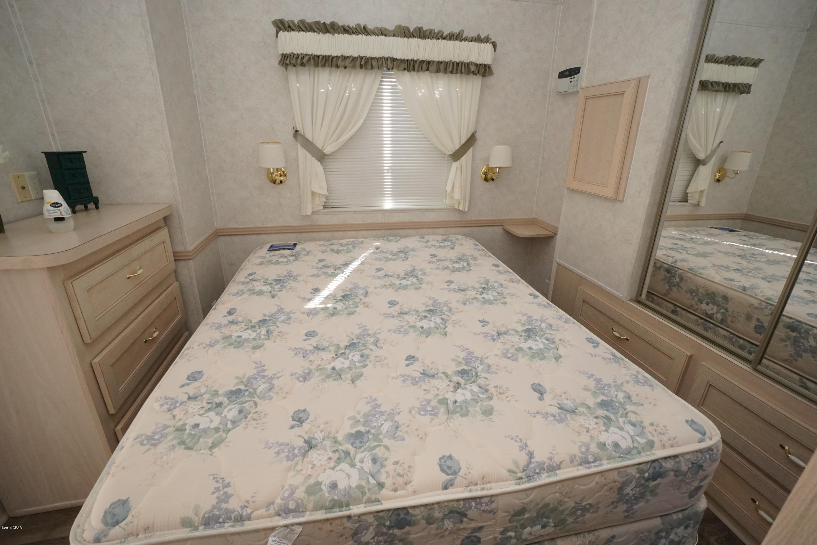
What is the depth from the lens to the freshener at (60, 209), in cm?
126.7
